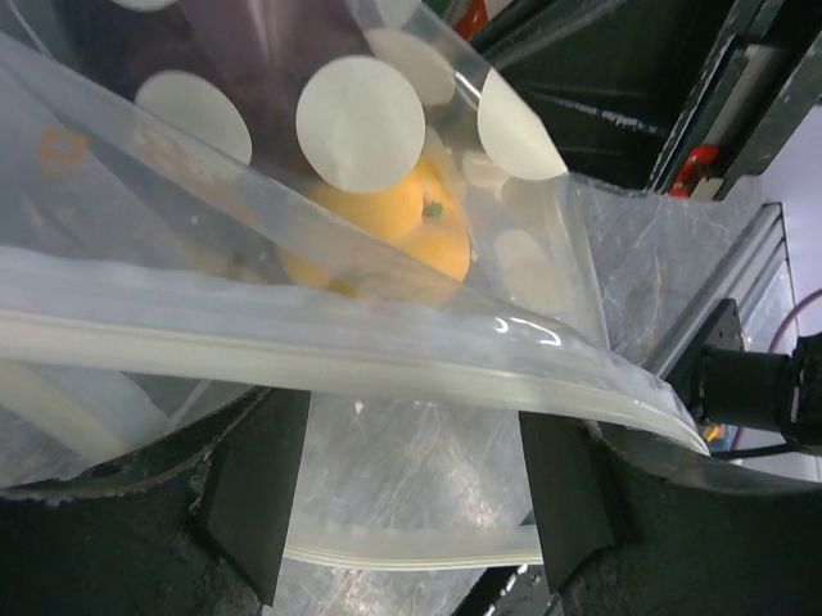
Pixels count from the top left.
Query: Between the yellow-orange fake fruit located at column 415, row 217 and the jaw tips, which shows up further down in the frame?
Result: The jaw tips are further down in the frame.
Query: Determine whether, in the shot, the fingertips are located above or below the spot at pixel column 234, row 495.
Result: The fingertips appear above the spot at pixel column 234, row 495 in the shot.
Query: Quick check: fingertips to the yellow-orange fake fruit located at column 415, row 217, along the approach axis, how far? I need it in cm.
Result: Moving straight along its axis, the tool tip reaches the level of the yellow-orange fake fruit located at column 415, row 217 after 2.7 cm.
